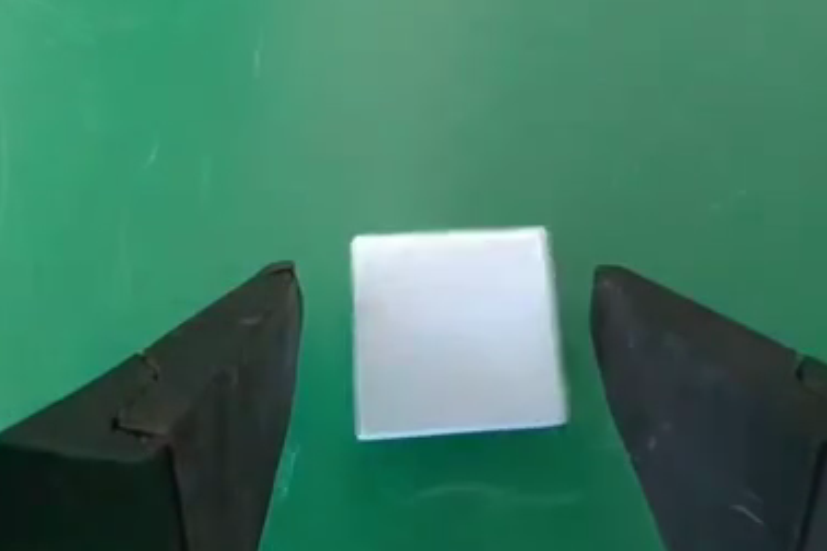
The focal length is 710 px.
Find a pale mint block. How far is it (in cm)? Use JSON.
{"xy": [456, 326], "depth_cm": 10.6}
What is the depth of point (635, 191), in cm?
12.9
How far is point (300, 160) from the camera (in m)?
0.13
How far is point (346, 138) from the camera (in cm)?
12.9
